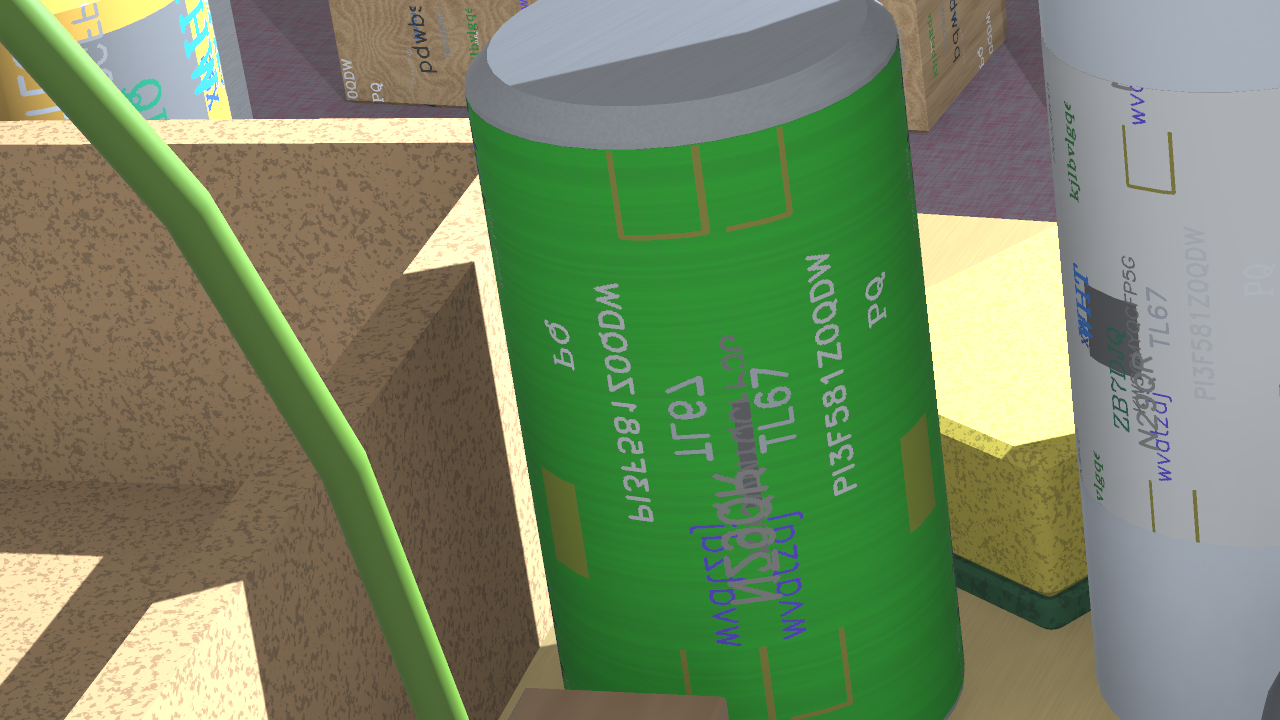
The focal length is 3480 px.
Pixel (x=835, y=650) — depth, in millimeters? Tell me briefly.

Estimated at 539mm.

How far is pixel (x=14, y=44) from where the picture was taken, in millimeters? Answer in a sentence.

I'd estimate 243mm.

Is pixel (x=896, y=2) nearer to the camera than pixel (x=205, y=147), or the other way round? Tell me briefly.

pixel (x=205, y=147)

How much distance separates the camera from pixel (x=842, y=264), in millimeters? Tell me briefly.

Maybe 514mm.

